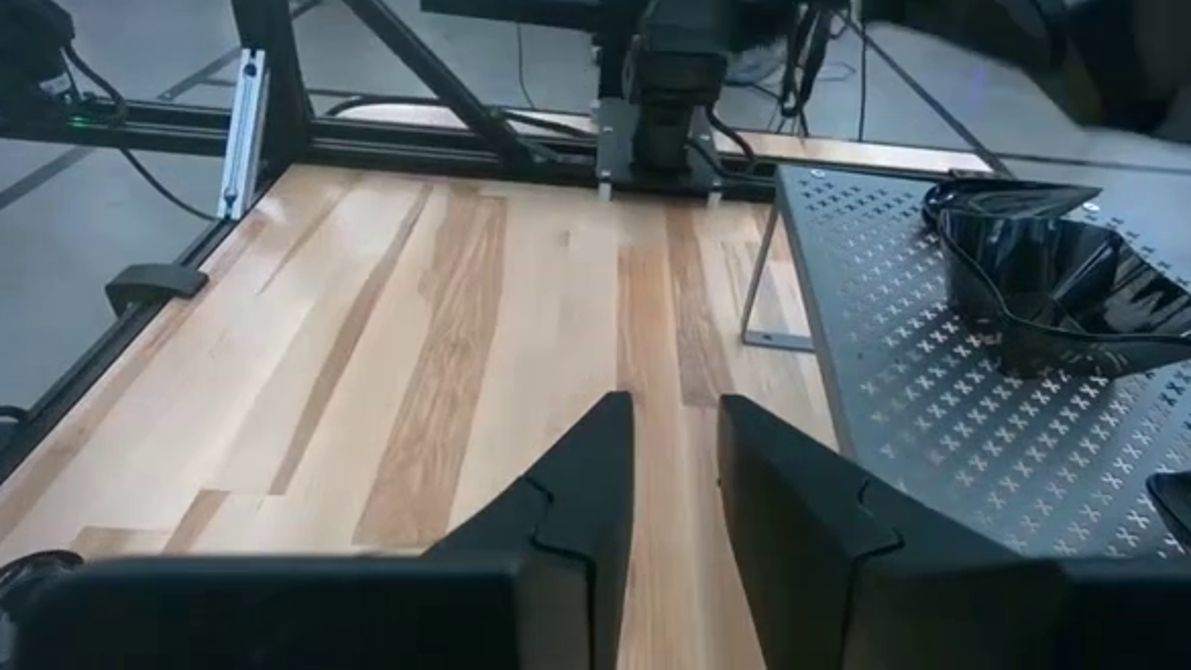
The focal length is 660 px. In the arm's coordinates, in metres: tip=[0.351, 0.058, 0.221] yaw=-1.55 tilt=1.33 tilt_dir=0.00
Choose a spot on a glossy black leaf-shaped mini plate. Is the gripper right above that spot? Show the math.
Glossy black leaf-shaped mini plate: at (1082, 310)
Where the gripper would land: below the image
Offset right in the image ≈ 0.206 m
Offset up in the image ≈ 0.162 m
Image right, in the arm's axes = (cos(yaw), sin(yaw)) = (cos(-1.55), sin(-1.55)) = (0.021, -1.000)
Image up, in the arm's axes = (-sin(yaw), cos(yaw)) = (1.000, 0.021)
Move = offset right × image right + offset up × image up = 0.206 × (0.021, -1.000) + 0.162 × (1.000, 0.021) = (0.166, -0.203) m
Goal = tip + move = (0.351, 0.058) + (0.166, -0.203) = (0.517, -0.145) m
Length of the move = √(0.166² + (-0.203)²) = 0.262 m
Lined up (within 0.02 m)? 0.262 ≥ 0.02, so no
